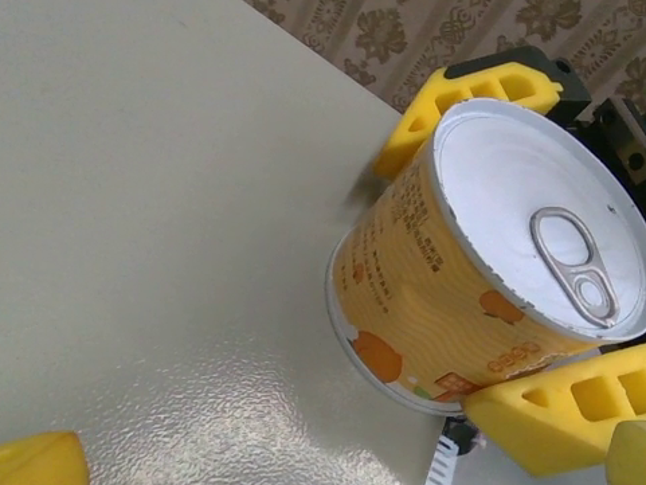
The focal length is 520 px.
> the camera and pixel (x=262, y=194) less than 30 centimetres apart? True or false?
True.
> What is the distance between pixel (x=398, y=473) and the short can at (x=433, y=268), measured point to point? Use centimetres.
6.4 centimetres.
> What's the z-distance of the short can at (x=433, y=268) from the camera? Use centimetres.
12.3 centimetres.
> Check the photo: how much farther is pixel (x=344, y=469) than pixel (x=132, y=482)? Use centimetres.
2.1 centimetres.
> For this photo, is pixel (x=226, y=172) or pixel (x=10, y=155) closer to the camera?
Pixel (x=10, y=155).
